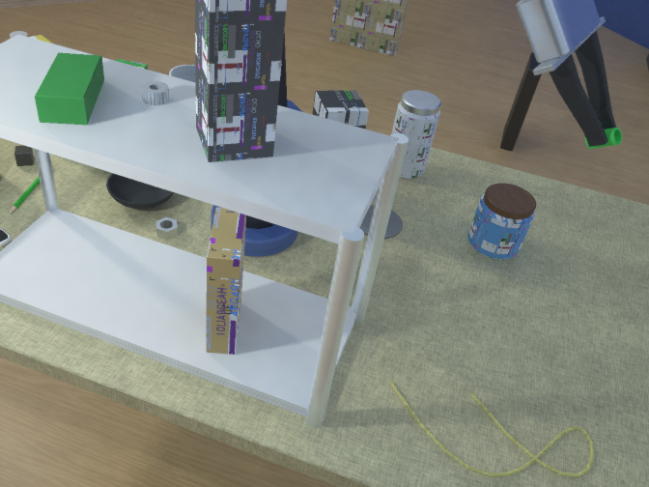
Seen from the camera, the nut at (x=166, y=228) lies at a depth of 1.000 meters.
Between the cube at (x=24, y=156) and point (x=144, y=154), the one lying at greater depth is the cube at (x=24, y=156).
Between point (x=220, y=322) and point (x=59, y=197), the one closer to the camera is point (x=220, y=322).
